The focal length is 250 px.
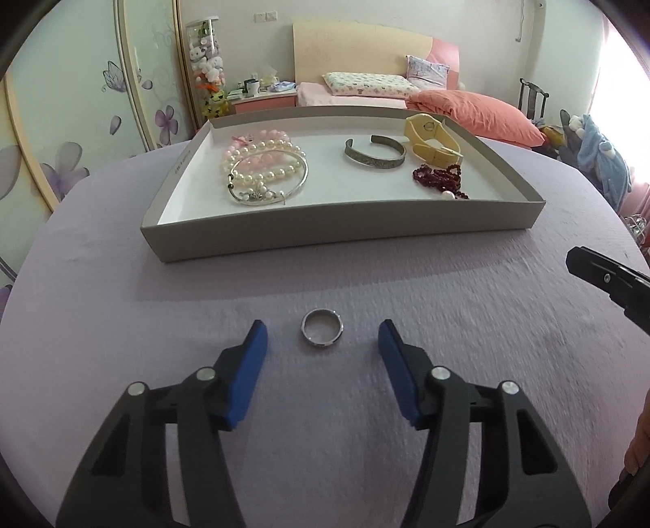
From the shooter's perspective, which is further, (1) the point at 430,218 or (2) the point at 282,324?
(1) the point at 430,218

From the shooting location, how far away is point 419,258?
159 mm

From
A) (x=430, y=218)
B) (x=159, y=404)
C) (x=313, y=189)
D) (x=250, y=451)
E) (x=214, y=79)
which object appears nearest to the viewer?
(x=159, y=404)

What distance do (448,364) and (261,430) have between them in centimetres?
10.0

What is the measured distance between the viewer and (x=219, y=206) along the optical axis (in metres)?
0.189

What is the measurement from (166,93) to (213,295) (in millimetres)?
1823

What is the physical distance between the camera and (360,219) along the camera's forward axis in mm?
148

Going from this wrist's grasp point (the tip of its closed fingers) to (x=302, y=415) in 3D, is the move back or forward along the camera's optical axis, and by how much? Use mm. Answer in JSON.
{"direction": "back", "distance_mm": 30}

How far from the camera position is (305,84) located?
1.562 m

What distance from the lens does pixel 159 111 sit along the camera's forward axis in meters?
1.083

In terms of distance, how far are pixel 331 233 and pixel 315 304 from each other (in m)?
0.046

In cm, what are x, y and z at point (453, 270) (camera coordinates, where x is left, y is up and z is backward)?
(-8.7, -0.3, -15.3)

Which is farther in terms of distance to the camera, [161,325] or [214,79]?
[214,79]

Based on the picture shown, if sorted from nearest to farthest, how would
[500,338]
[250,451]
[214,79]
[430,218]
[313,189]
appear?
1. [250,451]
2. [500,338]
3. [430,218]
4. [313,189]
5. [214,79]

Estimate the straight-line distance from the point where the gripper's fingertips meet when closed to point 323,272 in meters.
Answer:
0.037

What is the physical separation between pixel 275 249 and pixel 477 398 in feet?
0.463

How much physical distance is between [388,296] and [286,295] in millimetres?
59

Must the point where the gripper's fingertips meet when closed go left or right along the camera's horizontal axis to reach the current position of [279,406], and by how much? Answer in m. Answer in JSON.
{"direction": "left", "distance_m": 0.021}

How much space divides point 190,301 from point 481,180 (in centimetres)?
29.8

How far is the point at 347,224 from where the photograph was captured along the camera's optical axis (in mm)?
151

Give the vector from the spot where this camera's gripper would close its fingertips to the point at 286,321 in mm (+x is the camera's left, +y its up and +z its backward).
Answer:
(20, 5, -1)

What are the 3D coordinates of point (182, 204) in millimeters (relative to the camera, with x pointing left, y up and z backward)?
(123, 52, -188)

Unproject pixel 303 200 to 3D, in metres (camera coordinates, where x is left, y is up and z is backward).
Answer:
(0.016, 0.051, -0.193)

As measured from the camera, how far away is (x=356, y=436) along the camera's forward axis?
94 millimetres

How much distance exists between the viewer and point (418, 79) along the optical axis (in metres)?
1.534

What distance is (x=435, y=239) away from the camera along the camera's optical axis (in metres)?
0.170

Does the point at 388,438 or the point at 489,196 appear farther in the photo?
the point at 489,196
